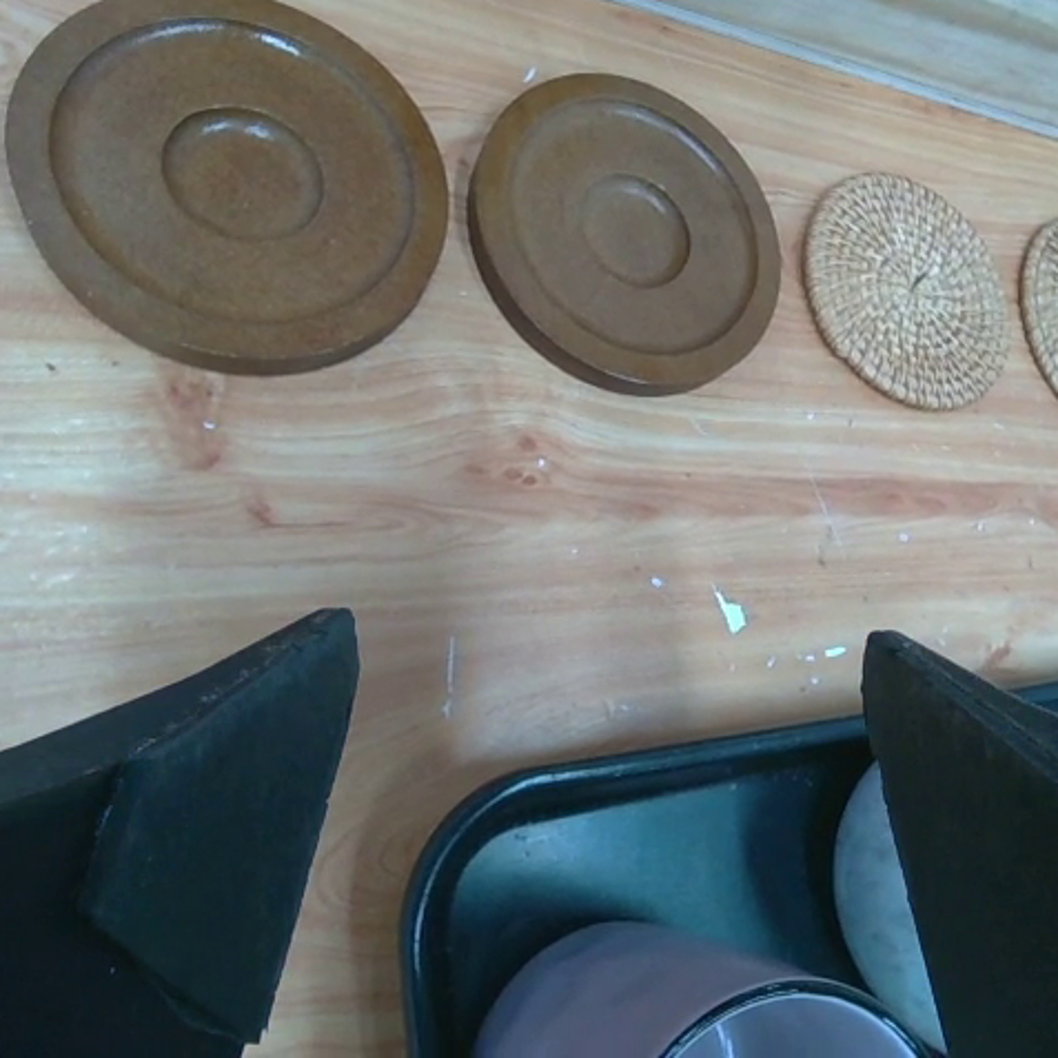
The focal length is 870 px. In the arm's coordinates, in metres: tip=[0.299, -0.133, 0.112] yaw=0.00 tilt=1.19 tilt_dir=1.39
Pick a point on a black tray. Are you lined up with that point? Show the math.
Black tray: at (702, 837)
Spot straight below the gripper: (461, 691)
Offset right in the picture ≈ 0.076 m
Offset up in the picture ≈ -0.038 m
Picture right, in the arm's axes = (cos(yaw), sin(yaw)) = (cos(0.00), sin(0.00)) = (1.000, 0.000)
Picture up, in the arm's axes = (-sin(yaw), cos(yaw)) = (0.000, 1.000)
Move = offset right · picture right + offset up · picture up = 0.076 · (1.000, 0.000) + (-0.038) · (0.000, 1.000) = (0.076, -0.038) m
Goal = tip + move = (0.299, -0.133) + (0.076, -0.038) = (0.375, -0.171) m
Distance to move = √(0.076² + (-0.038)²) = 0.085 m
Lined up (within 0.02 m)? 0.085 ≥ 0.02, so no
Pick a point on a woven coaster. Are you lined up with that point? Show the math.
Woven coaster: at (899, 271)
Spot straight below the gripper: (461, 691)
Offset right in the picture ≈ 0.157 m
Offset up in the picture ≈ 0.168 m
Picture right, in the arm's axes = (cos(yaw), sin(yaw)) = (cos(0.00), sin(0.00)) = (1.000, 0.000)
Picture up, in the arm's axes = (-sin(yaw), cos(yaw)) = (0.000, 1.000)
Move = offset right · picture right + offset up · picture up = 0.157 · (1.000, 0.000) + 0.168 · (0.000, 1.000) = (0.157, 0.168) m
Goal = tip + move = (0.299, -0.133) + (0.157, 0.168) = (0.456, 0.035) m
Distance to move = √(0.157² + 0.168²) = 0.230 m
Lined up (within 0.02 m)? 0.230 ≥ 0.02, so no
